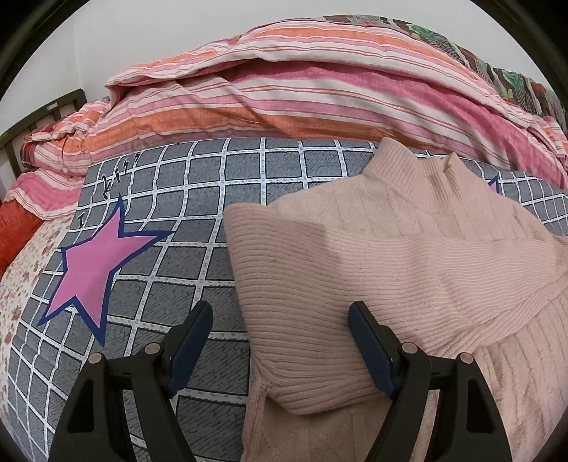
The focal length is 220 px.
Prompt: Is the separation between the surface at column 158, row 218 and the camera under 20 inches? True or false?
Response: true

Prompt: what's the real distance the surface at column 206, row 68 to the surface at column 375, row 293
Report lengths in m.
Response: 0.308 meters

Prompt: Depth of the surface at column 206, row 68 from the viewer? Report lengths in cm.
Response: 19.9 centimeters

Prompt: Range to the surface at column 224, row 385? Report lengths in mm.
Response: 94 millimeters

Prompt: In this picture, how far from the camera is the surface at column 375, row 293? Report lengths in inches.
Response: 4.7 inches

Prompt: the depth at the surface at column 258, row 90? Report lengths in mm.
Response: 215 millimeters

